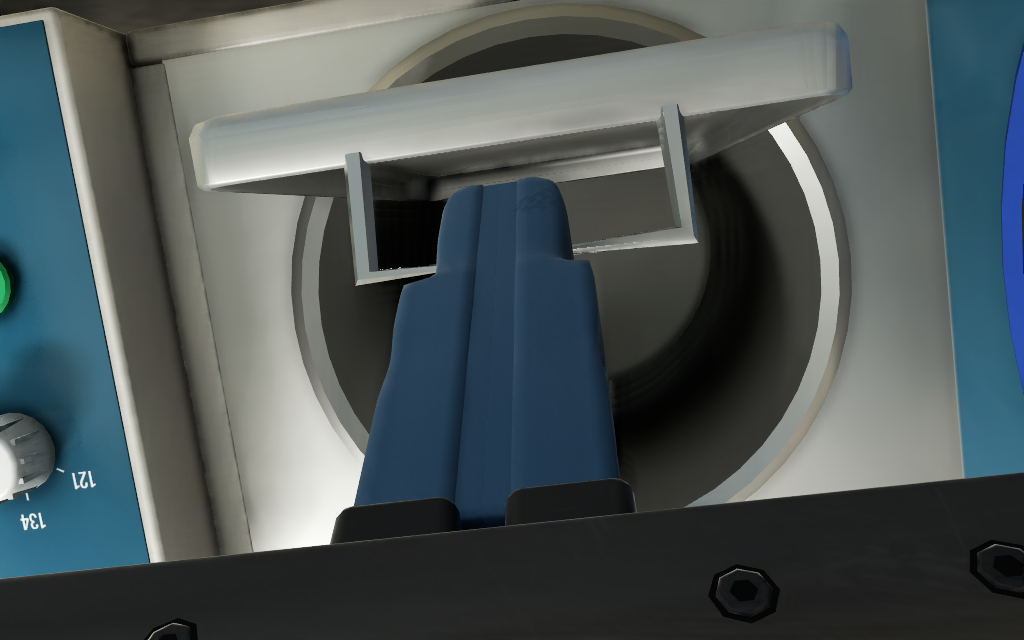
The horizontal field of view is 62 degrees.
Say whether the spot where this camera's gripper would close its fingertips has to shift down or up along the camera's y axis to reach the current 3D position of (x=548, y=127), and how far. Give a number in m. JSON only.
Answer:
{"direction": "up", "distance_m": 0.029}

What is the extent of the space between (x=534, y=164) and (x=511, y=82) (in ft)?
0.938

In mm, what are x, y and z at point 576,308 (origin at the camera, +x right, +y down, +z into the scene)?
(8, -1, 109)

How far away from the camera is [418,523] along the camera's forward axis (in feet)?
0.267

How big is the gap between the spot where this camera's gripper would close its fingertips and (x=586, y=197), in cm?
51.8

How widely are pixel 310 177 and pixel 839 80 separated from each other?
0.164m

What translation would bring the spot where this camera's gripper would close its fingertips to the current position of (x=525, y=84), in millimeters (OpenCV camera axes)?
(3, -38, 30)

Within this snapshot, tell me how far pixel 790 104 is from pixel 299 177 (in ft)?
0.477

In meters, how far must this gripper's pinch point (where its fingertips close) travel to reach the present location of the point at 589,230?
0.518

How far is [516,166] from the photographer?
1.533 feet

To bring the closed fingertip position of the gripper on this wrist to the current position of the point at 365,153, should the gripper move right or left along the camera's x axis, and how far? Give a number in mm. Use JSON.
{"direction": "left", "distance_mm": 33}

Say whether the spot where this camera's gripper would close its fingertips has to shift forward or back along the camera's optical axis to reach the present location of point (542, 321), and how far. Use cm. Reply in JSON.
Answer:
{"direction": "back", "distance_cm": 4.5}

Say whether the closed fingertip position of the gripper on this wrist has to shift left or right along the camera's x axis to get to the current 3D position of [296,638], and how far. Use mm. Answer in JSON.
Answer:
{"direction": "left", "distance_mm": 16}

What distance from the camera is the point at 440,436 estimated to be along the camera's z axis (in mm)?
93

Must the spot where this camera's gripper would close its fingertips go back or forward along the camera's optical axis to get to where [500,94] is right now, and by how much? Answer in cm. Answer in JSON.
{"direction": "forward", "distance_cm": 3.1}

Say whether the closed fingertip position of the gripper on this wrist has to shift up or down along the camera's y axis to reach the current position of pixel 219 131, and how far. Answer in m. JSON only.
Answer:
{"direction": "up", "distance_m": 0.030}

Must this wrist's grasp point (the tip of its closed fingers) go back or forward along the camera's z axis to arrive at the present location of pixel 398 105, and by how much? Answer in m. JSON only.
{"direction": "forward", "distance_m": 0.033}

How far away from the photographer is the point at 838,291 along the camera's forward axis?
0.339m

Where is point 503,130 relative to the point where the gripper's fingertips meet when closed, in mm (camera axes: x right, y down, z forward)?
(-2, -29, 32)

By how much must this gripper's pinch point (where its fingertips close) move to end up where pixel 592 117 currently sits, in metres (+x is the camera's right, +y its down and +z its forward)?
(0.017, -0.031, 0.030)
